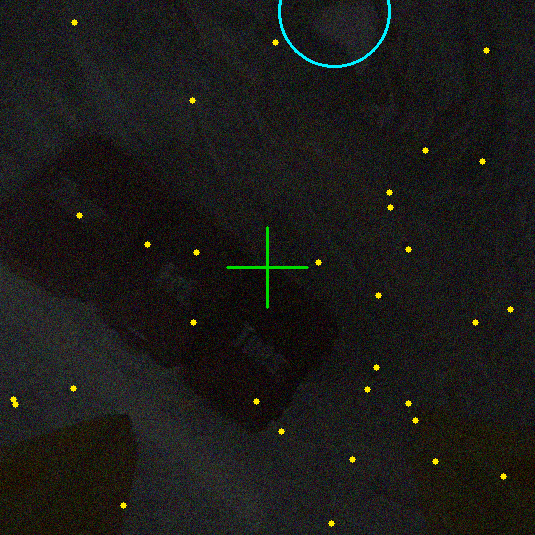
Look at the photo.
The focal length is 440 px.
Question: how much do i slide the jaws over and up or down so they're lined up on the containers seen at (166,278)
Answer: left by 0.027 m and up by 0.021 m

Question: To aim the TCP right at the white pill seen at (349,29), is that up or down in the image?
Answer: up

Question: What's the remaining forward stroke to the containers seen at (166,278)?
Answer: approx. 0.033 m

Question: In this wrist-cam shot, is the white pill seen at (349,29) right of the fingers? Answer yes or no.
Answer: yes

